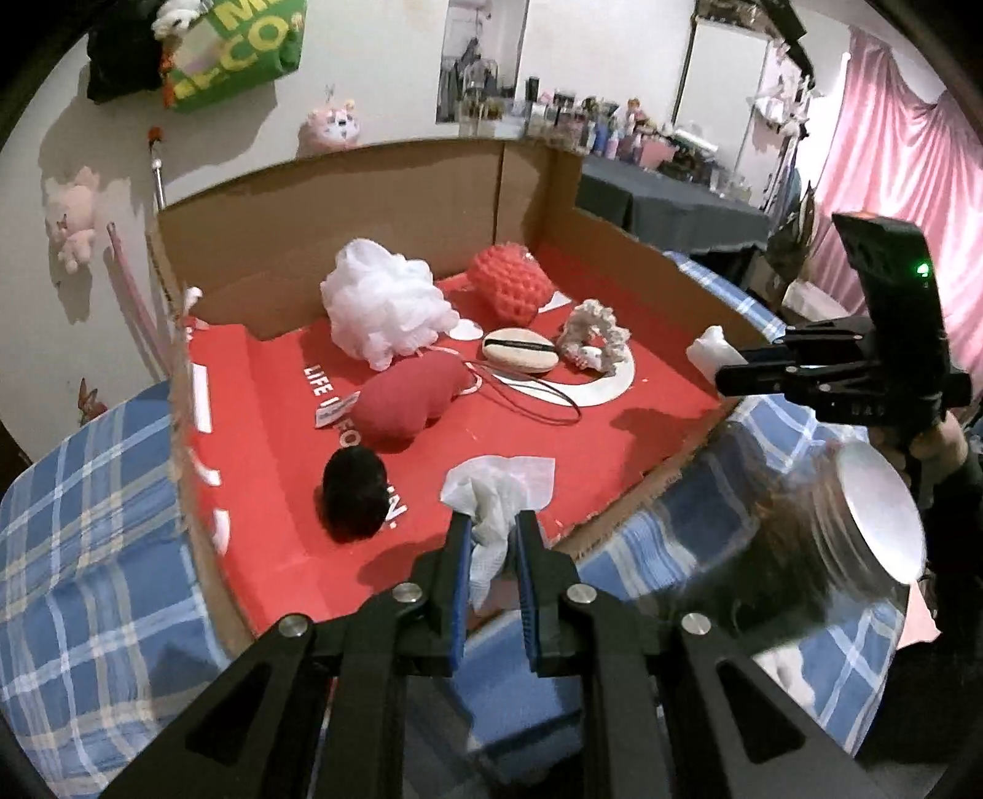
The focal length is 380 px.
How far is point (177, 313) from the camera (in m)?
0.170
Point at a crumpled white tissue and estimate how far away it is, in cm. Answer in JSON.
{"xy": [491, 499], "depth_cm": 12.4}
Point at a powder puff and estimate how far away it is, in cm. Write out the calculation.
Location: (521, 358)
Opposite edges: (483, 338), (558, 360)
Span in the image = √((558 − 483)² + (360 − 338)²) = 78 px
Actual span ≈ 5.6 cm
Distance = focal length × actual span ÷ span in the image = 380 × 5.6 ÷ 78 = 27.3 cm
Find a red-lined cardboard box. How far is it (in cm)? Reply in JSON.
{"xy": [382, 204], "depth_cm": 24.8}
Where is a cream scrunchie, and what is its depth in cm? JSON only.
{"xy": [591, 337], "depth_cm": 27.3}
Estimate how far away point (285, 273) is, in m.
0.236
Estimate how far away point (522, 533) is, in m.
0.107
